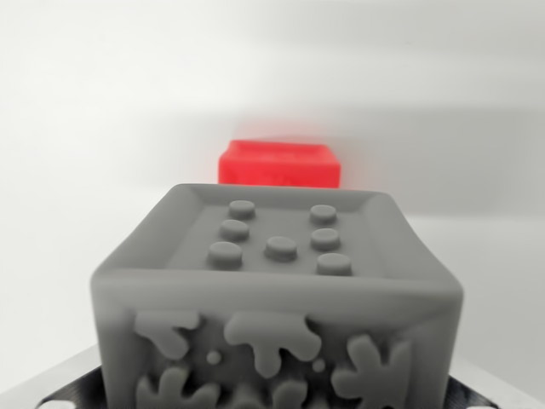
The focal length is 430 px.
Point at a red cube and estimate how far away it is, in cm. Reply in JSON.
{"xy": [250, 162], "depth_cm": 19.0}
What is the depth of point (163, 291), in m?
0.07
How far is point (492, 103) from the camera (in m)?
0.23
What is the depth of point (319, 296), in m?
0.07
